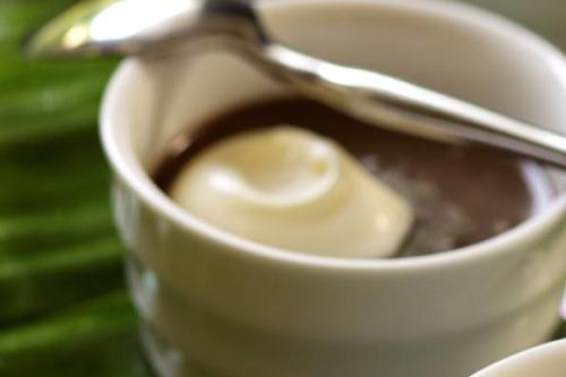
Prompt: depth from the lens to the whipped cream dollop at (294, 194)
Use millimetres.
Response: ~425 mm

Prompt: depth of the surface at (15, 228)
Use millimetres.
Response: ~466 mm

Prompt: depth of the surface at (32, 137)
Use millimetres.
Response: ~488 mm

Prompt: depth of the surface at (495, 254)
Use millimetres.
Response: ~400 mm

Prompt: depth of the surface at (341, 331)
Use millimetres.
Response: ~400 mm

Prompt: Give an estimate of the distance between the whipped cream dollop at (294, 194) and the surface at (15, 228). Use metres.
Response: ~0.072 m

